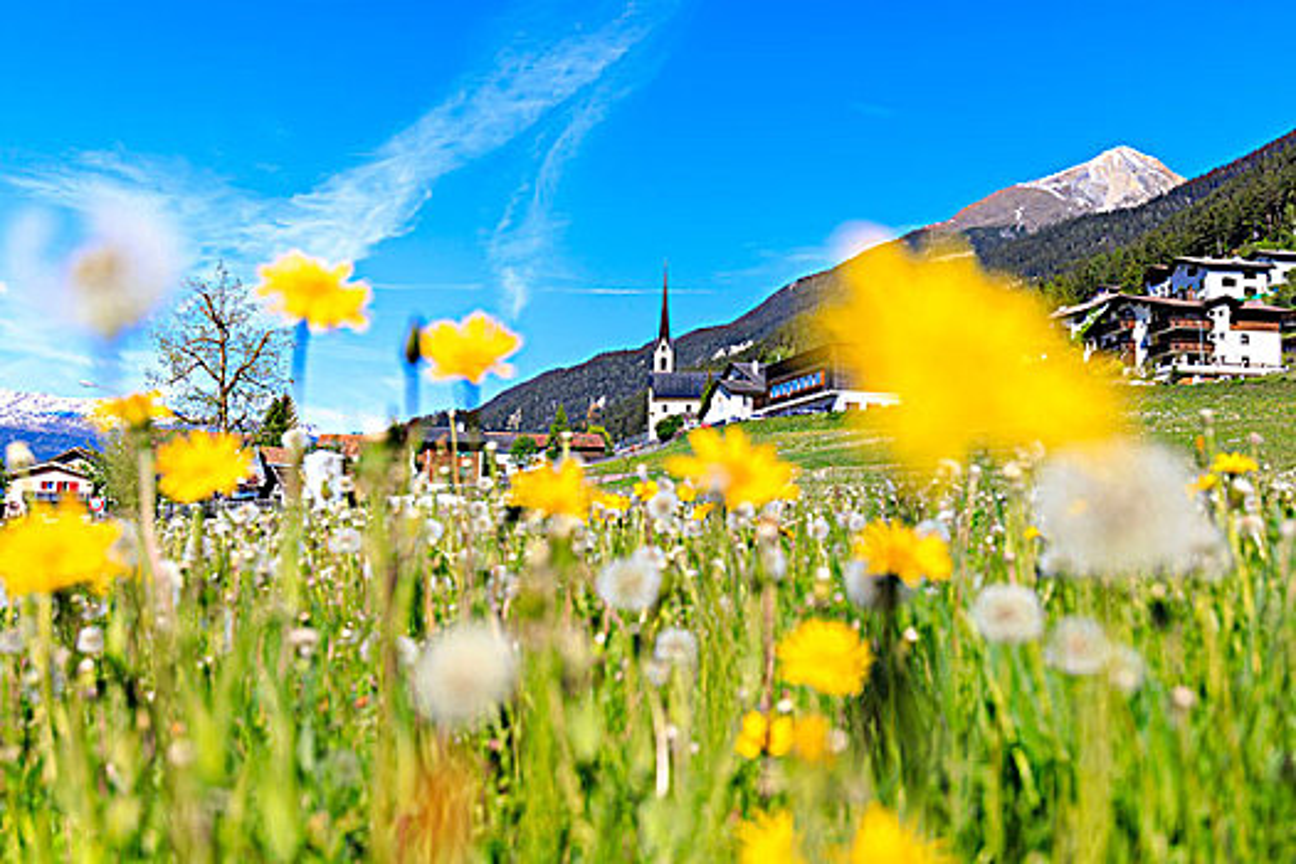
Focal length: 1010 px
> how far is the white dandelion seed head at pixel (1119,512) from the point at (1065,408) in real life
(in cm)
~3.1 cm
> please estimate depth for the white dandelion seed head at pixel (1119,512)
(in cm)
~24.1 cm
> how far between the point at (892,566) and the point at (314,294)
(in cm)
~15.5 cm
> depth from camera for the point at (314,294)
(in cm)
~24.5 cm
> At what distance from the camera does the point at (892,566) appear? (in cm)
~24.6 cm
> Looking at this photo, what's the depth of the point at (941,359)? (in cm)
~23.1 cm
> Camera distance of the point at (1065,408)? (in cm)
~23.1 cm
